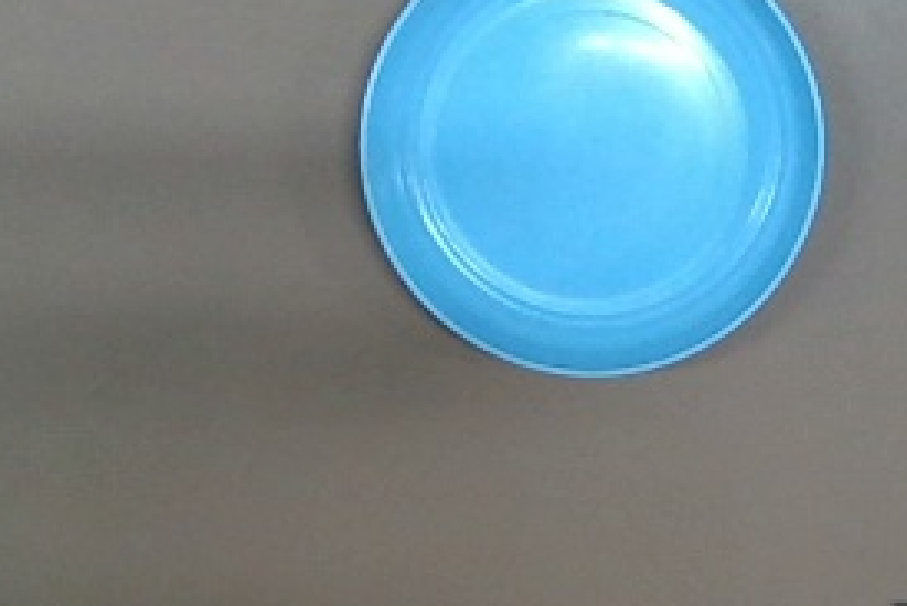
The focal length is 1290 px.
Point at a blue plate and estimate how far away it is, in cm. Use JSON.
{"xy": [590, 117], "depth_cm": 56.3}
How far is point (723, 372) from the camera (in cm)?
58.1
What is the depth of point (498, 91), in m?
0.562
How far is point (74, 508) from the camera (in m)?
0.590
